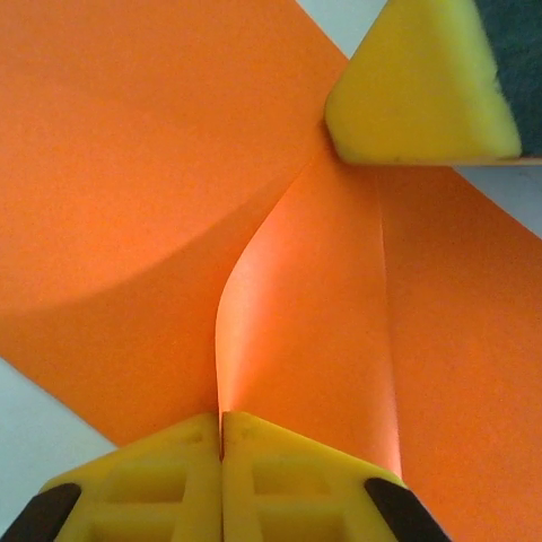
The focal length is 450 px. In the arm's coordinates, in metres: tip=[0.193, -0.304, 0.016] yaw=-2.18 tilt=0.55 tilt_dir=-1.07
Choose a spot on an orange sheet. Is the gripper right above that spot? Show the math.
Orange sheet: pixel (72, 168)
Spot straight below the gripper: (220, 432)
Gap right in the image ≈ -0.030 m
Gap up in the image ≈ 0.056 m
Image right, in the arm's axes = (cos(yaw), sin(yaw)) = (cos(-2.18), sin(-2.18)) = (-0.572, -0.820)
Image up, in the arm's axes = (-sin(yaw), cos(yaw)) = (0.820, -0.572)
Move = gap right · image right + gap up · image up = -0.030 · (-0.572, -0.820) + 0.056 · (0.820, -0.572) = (0.063, -0.007) m
New position = tip + move = (0.193, -0.304) + (0.063, -0.007) = (0.256, -0.311) m
Length of the move = √(0.063² + (-0.007)²) = 0.063 m
Lined up (within 0.02 m)? 0.063 ≥ 0.02, so no
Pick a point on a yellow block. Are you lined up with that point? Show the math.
Yellow block: pixel (416, 98)
Spot straight below the gripper: (220, 432)
Gap right in the image ≈ 0.026 m
Gap up in the image ≈ 0.062 m
Image right, in the arm's axes = (cos(yaw), sin(yaw)) = (cos(-2.18), sin(-2.18)) = (-0.572, -0.820)
Image up, in the arm's axes = (-sin(yaw), cos(yaw)) = (0.820, -0.572)
Move = gap right · image right + gap up · image up = 0.026 · (-0.572, -0.820) + 0.062 · (0.820, -0.572) = (0.036, -0.057) m
New position = tip + move = (0.193, -0.304) + (0.036, -0.057) = (0.229, -0.361) m
Length of the move = √(0.036² + (-0.057)²) = 0.067 m
Lined up (within 0.02 m)? 0.067 ≥ 0.02, so no
